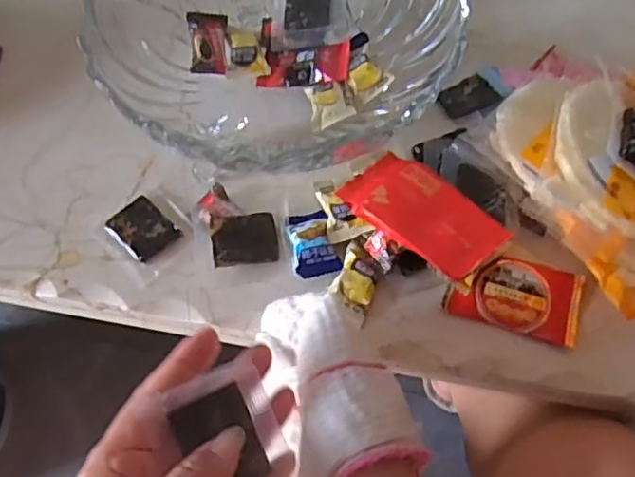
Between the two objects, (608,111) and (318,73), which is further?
(318,73)

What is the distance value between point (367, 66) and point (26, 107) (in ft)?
0.842

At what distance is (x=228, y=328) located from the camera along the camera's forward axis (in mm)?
392

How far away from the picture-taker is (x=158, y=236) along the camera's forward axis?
1.345ft

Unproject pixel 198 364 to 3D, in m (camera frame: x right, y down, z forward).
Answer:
(-0.054, 0.057, 0.289)

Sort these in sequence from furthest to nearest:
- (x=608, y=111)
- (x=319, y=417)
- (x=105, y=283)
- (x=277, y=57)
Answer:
(x=277, y=57) > (x=105, y=283) > (x=608, y=111) > (x=319, y=417)

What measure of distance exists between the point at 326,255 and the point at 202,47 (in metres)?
0.170

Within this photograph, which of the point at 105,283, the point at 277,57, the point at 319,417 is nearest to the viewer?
the point at 319,417

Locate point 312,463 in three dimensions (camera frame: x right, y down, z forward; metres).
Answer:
(-0.002, 0.100, 0.282)

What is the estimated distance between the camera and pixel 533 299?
1.264 ft

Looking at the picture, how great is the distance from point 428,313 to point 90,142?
0.875ft

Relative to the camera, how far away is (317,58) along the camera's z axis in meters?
0.435

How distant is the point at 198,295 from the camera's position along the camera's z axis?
397 mm

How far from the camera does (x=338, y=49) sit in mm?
434

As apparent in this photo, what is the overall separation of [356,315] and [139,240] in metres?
0.148

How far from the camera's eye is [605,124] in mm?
360

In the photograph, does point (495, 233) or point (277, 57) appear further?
point (277, 57)

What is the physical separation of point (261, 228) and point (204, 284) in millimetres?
51

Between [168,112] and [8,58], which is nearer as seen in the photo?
[168,112]

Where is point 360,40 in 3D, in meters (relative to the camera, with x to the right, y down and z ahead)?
(0.030, -0.138, 0.442)

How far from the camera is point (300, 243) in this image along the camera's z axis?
39.9 centimetres

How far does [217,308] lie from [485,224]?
17.3cm

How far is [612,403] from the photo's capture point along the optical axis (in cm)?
37.3
